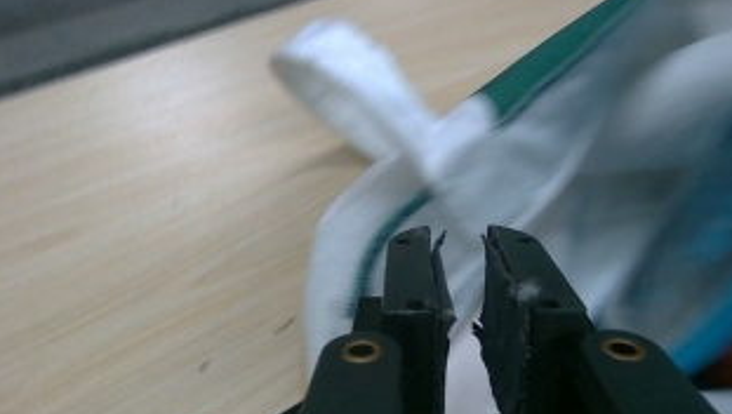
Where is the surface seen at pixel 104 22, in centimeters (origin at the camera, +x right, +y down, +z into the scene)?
(-63.6, -45.2, 134.7)

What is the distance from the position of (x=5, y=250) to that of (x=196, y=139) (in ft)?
0.31

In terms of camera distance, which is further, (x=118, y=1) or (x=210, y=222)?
(x=118, y=1)

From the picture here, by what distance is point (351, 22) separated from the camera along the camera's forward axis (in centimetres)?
32.7

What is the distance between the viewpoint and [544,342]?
7.3cm

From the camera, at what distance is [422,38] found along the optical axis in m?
0.31

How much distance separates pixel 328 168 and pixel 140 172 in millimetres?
91

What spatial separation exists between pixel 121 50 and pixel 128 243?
3.951 ft

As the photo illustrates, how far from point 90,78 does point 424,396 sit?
0.29 m

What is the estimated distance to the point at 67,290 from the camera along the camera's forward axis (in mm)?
223

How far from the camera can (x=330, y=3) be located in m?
0.34

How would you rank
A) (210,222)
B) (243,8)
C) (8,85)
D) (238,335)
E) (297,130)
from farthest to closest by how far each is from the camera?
(243,8)
(8,85)
(297,130)
(210,222)
(238,335)

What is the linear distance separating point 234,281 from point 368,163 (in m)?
0.09

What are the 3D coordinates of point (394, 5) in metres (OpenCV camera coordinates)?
(0.019, -0.129, 0.335)

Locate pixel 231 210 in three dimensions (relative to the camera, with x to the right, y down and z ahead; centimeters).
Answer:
(-6.1, 0.2, 24.5)

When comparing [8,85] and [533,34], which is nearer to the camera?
[533,34]

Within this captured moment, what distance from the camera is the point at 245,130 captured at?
0.903ft

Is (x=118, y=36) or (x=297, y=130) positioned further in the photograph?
(x=118, y=36)

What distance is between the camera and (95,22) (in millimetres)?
1348

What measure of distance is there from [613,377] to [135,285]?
0.21 m

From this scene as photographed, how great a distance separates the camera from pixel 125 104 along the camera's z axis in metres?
0.29

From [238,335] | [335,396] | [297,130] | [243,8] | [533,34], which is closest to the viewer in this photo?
[335,396]

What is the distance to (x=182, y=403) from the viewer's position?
0.631ft
